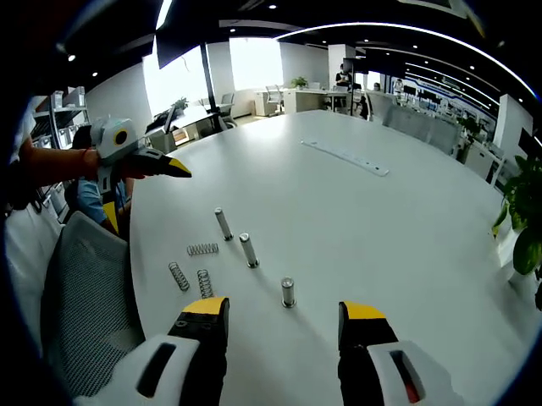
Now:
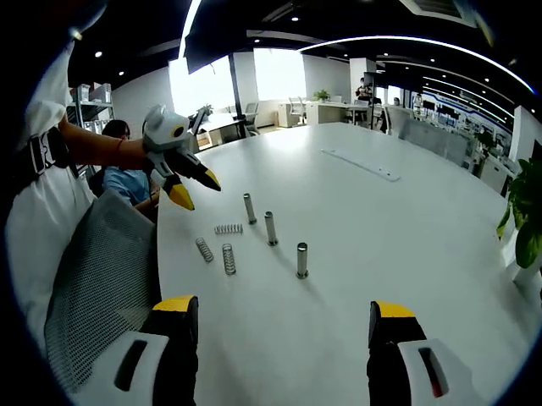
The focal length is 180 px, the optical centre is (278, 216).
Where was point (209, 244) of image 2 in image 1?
[183, 268]
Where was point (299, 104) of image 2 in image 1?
[276, 92]
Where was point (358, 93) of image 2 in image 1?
[337, 79]
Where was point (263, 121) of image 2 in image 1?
[240, 111]
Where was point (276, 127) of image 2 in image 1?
[253, 116]
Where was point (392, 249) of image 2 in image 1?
[387, 261]
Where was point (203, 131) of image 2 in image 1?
[176, 128]
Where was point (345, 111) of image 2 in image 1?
[324, 97]
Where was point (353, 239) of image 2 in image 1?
[344, 253]
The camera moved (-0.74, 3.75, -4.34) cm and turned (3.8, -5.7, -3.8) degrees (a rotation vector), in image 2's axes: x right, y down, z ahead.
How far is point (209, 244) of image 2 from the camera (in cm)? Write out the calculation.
Same point in image 1: (183, 268)
Lens distortion: too large to triangulate
Estimated depth: about 29.1 cm
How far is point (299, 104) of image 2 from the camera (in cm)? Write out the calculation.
Same point in image 1: (276, 92)
Lens distortion: too large to triangulate
Estimated depth: about 388.4 cm
